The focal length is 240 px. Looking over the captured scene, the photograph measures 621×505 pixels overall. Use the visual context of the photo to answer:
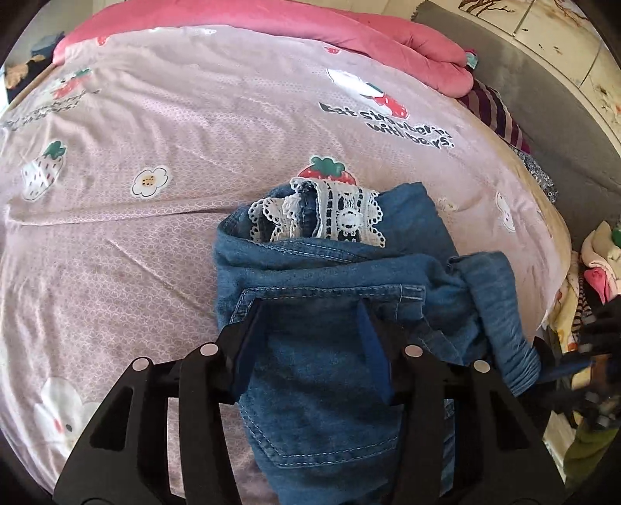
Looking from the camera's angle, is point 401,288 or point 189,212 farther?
point 189,212

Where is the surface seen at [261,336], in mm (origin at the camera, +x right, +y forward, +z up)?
(-21, 98, -38)

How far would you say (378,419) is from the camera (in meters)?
0.08

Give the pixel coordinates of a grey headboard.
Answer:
[550, 116]

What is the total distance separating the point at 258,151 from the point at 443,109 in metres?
0.52

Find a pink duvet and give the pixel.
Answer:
(310, 35)

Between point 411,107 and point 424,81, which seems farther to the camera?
point 424,81

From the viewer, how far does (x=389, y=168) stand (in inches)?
9.74

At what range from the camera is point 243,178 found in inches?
7.09

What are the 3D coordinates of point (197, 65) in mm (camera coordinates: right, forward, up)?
(-170, 252, 274)

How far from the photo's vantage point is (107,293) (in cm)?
10.3

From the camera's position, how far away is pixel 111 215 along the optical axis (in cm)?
12.7

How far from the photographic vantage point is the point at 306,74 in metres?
0.31

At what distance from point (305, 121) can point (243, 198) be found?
134 millimetres

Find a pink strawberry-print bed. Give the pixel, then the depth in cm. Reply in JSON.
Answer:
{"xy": [193, 116], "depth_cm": 19.6}

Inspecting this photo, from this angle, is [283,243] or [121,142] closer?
[283,243]

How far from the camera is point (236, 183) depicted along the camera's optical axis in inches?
6.92

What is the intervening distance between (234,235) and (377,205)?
9.6 cm

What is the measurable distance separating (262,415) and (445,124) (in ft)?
1.77

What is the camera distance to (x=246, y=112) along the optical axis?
0.22 m
